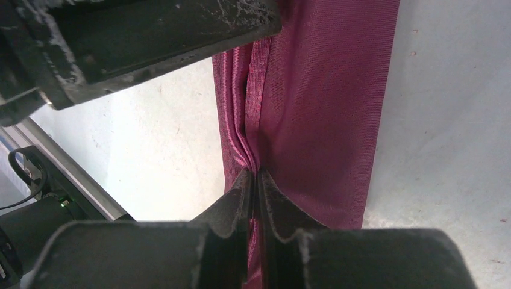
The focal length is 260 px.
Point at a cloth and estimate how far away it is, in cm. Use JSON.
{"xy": [300, 81], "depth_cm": 12.2}
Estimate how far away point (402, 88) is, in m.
0.108
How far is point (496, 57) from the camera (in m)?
0.091
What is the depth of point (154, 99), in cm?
18.5
